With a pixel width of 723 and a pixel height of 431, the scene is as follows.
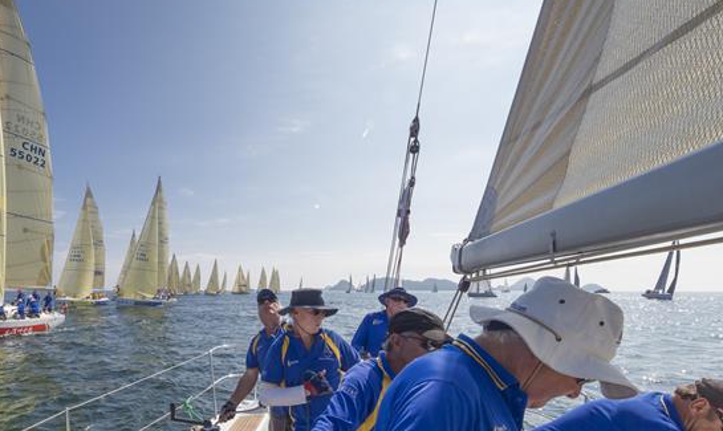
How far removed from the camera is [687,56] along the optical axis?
4.68ft

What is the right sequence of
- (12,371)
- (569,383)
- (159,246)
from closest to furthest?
1. (569,383)
2. (12,371)
3. (159,246)

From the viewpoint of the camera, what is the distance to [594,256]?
5.51ft

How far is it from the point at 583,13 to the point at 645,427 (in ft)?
7.08

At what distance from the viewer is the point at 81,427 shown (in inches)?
249

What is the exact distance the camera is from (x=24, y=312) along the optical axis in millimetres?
17553

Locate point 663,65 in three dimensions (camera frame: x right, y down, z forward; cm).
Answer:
(102, -51, 154)

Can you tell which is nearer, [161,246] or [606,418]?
[606,418]

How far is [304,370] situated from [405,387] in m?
2.12

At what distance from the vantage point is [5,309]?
16.2m

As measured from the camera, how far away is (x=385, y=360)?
1946 mm

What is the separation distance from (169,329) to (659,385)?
74.1 feet

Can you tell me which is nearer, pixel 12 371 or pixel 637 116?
pixel 637 116

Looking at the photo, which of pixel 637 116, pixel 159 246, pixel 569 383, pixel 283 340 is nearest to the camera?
pixel 569 383

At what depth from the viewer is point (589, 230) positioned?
132 centimetres

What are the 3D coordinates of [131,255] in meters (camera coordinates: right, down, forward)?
(-24.14, 4.25, 36.87)

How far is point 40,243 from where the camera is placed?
2095 cm

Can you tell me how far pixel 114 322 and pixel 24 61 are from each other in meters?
16.5

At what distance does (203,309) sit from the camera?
38.9m

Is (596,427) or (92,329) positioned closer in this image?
(596,427)

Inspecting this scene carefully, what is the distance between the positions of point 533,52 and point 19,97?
2711 cm

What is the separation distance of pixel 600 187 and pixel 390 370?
121 cm

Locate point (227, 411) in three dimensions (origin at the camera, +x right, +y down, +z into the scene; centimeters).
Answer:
(-105, 152, 276)
